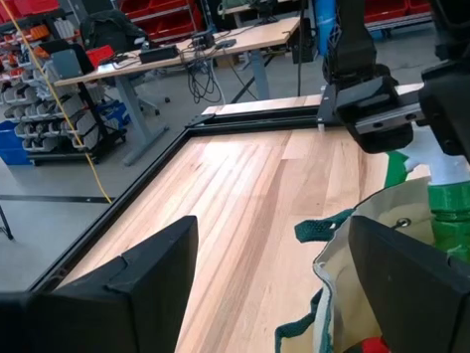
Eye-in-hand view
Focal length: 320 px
(1) Determine if the spray bottle located at (468, 229) is positioned left of the end effector. Return a boolean.
Solution: false
